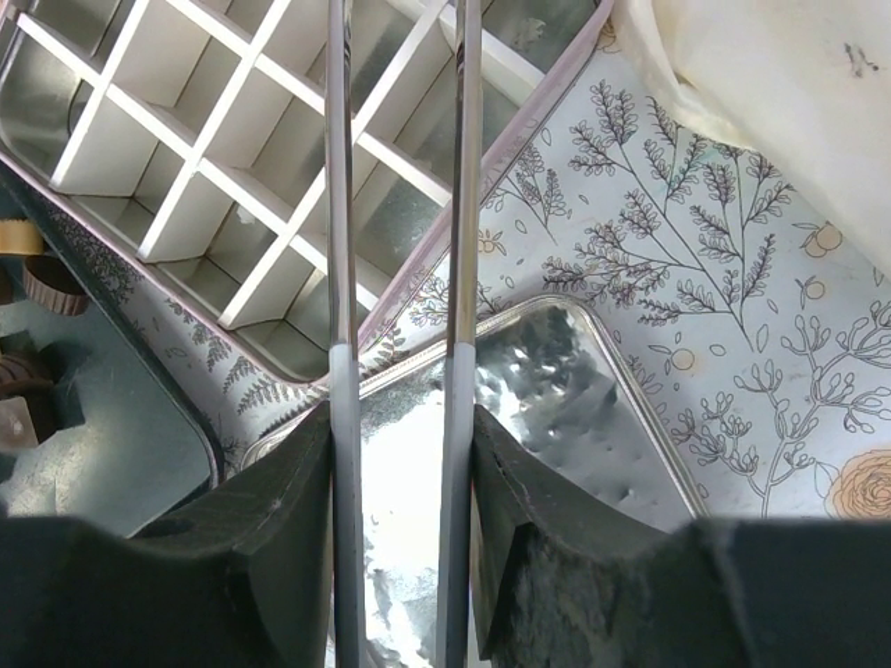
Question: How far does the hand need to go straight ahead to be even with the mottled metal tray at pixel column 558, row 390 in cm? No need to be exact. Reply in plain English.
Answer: That'd be 7 centimeters.

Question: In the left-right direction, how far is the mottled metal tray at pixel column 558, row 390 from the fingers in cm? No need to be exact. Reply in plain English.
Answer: About 7 centimeters to the right, I think.

